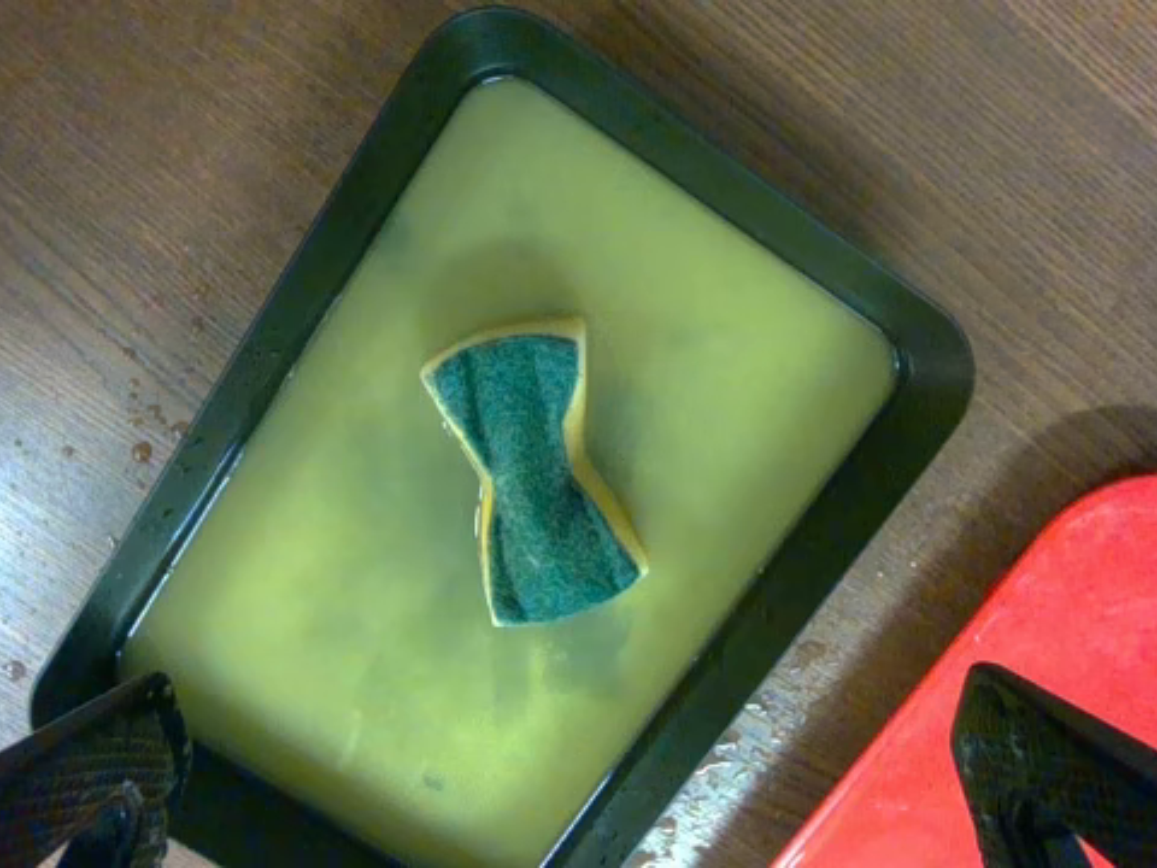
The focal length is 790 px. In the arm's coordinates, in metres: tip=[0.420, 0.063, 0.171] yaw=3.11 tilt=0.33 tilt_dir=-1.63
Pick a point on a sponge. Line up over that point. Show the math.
Sponge: pixel (560, 553)
Going straight down, the gripper lands at: (569, 485)
Gap right in the image ≈ -0.003 m
Gap up in the image ≈ -0.021 m
Image right, in the arm's axes = (cos(yaw), sin(yaw)) = (cos(3.11), sin(3.11)) = (-1.000, 0.032)
Image up, in the arm's axes = (-sin(yaw), cos(yaw)) = (-0.032, -1.000)
Move = gap right * image right + gap up * image up = -0.003 * (-1.000, 0.032) + (-0.021) * (-0.032, -1.000) = (0.004, 0.021) m
Target = tip + move = (0.420, 0.063) + (0.004, 0.021) = (0.424, 0.084) m
Length of the move = sqrt(0.004^2 + 0.021^2) = 0.021 m
Lined up already (within 0.02 m)? 0.021 >= 0.02, so no
